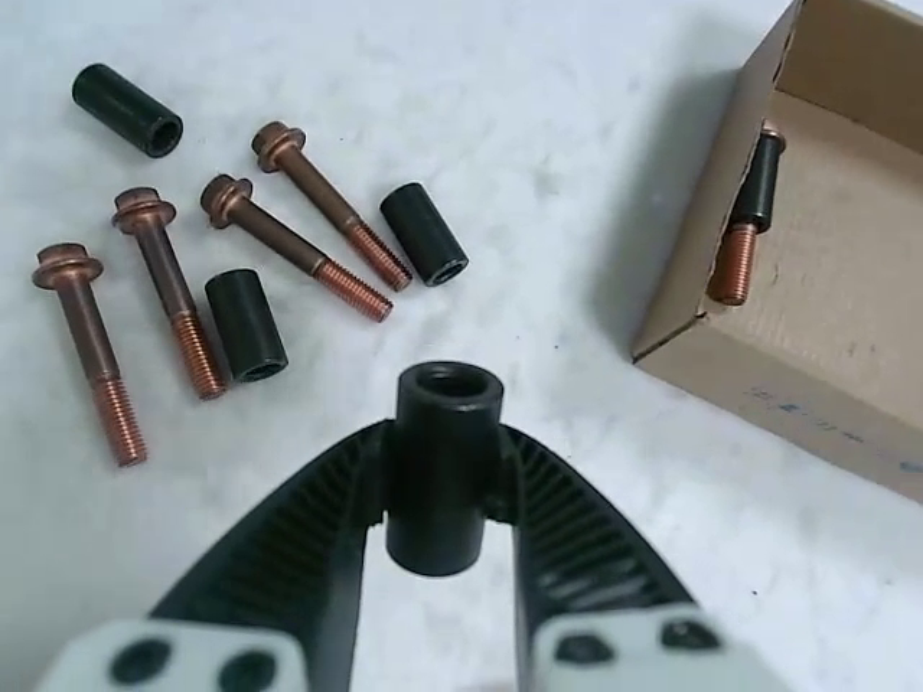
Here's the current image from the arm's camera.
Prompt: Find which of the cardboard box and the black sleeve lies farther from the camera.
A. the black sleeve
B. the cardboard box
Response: B.

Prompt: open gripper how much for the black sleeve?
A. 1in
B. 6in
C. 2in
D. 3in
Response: A.

